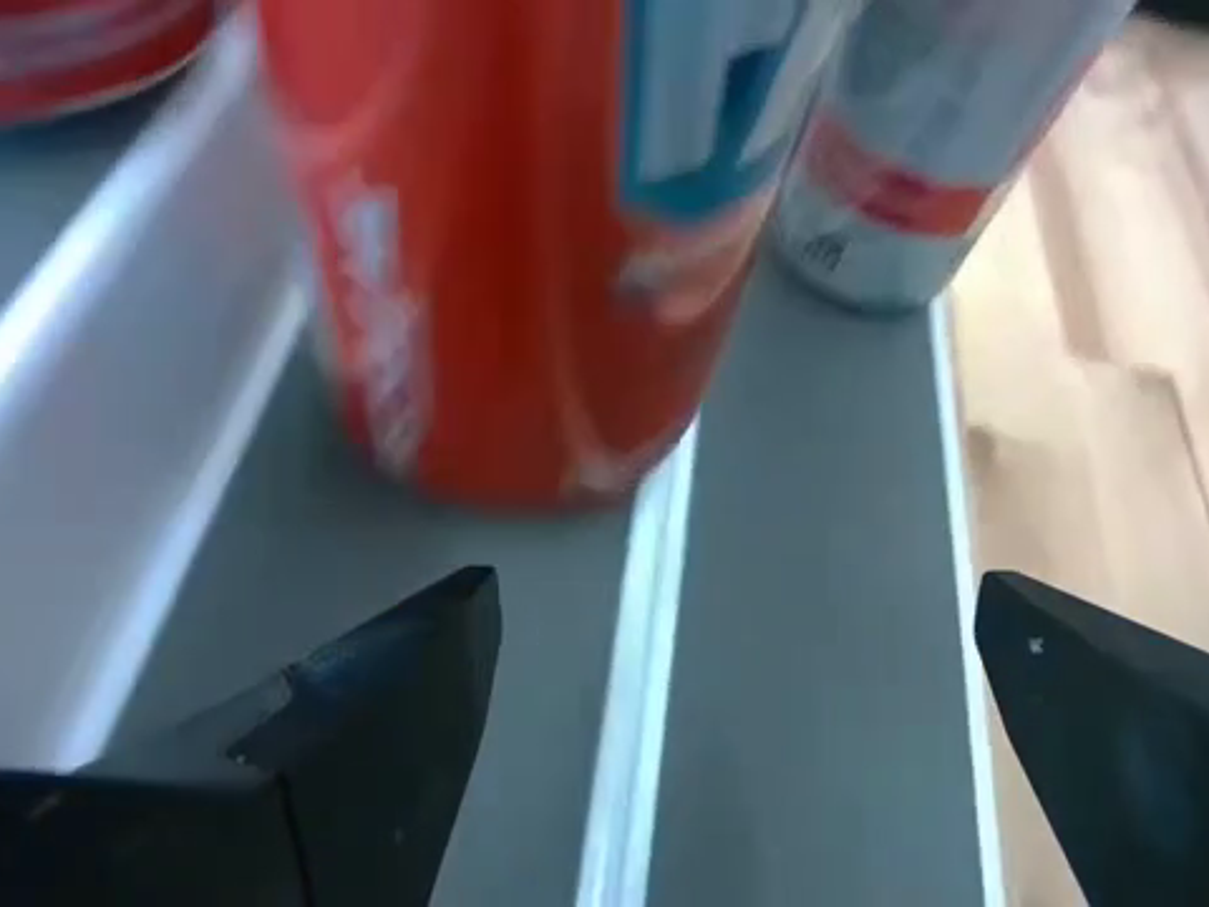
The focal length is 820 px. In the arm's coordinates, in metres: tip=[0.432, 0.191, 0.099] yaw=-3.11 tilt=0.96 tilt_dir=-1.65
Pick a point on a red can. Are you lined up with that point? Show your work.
Red can: pixel (507, 228)
Spot straight below the gripper: (670, 734)
Gap right in the image ≈ -0.034 m
Gap up in the image ≈ 0.030 m
Image right, in the arm's axes = (cos(yaw), sin(yaw)) = (cos(-3.11), sin(-3.11)) = (-1.000, -0.032)
Image up, in the arm's axes = (-sin(yaw), cos(yaw)) = (0.032, -1.000)
Move = gap right × image right + gap up × image up = -0.034 × (-1.000, -0.032) + 0.030 × (0.032, -1.000) = (0.035, -0.029) m
New position = tip + move = (0.432, 0.191) + (0.035, -0.029) = (0.467, 0.162) m
Distance to move = √(0.035² + (-0.029)²) = 0.045 m
Lined up (within 0.02 m)? 0.045 ≥ 0.02, so no
